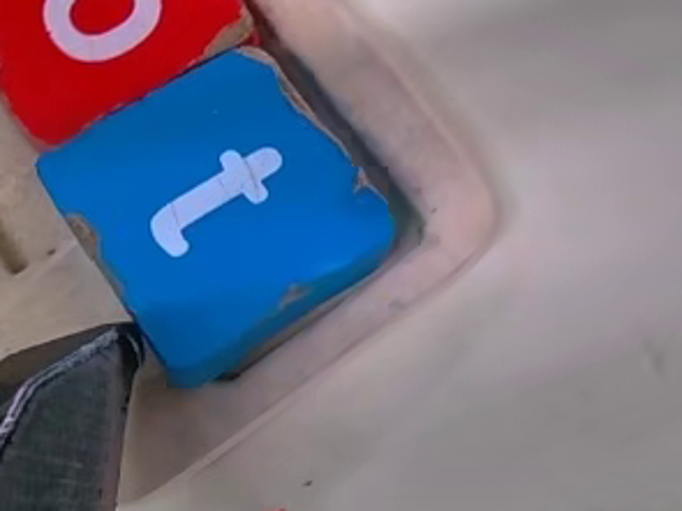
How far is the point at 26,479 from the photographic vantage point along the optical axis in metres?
0.071

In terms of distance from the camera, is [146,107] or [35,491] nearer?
[35,491]

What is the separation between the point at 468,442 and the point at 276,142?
0.042 m

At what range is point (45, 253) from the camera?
11.4cm

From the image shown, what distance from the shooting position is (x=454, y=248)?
111 millimetres

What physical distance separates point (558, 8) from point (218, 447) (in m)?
0.070

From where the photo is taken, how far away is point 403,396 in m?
0.108

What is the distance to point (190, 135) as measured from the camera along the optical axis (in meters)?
0.107

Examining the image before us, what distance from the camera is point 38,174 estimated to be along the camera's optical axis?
4.23 inches

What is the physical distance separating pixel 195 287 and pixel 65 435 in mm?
28

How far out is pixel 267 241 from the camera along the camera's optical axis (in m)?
0.104

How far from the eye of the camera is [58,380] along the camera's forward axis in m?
0.079

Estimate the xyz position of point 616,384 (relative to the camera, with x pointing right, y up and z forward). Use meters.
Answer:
(0.032, -0.015, 0.106)

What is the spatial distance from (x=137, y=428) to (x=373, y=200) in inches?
1.53

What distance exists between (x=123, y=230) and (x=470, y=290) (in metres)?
0.041

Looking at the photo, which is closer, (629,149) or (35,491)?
(35,491)

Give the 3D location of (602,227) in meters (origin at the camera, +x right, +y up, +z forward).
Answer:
(0.032, 0.003, 0.111)

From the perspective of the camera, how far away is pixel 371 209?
0.346 feet

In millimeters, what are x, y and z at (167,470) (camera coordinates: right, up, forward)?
(-20, -25, 108)

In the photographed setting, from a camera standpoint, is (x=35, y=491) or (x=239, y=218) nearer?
(x=35, y=491)
